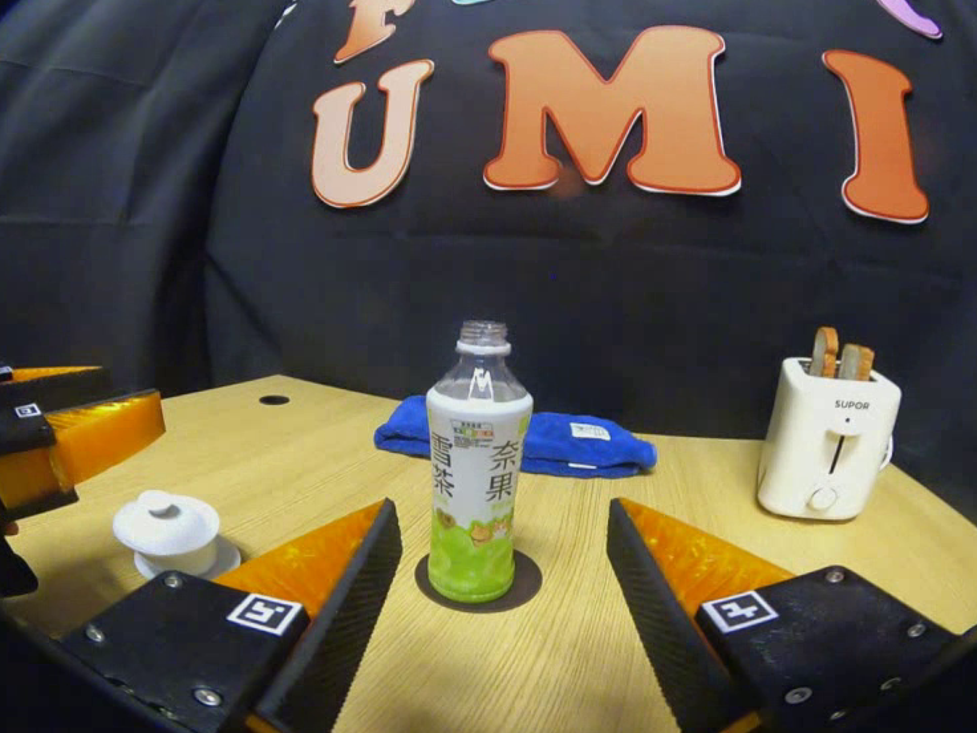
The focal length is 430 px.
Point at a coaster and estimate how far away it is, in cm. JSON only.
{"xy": [527, 576], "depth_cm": 25.6}
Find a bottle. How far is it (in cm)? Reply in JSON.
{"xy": [474, 401], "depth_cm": 19.9}
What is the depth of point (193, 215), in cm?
81.8
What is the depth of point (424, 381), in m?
0.661
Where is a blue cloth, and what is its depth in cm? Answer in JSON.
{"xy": [568, 450], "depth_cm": 44.7}
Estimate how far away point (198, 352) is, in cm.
84.9
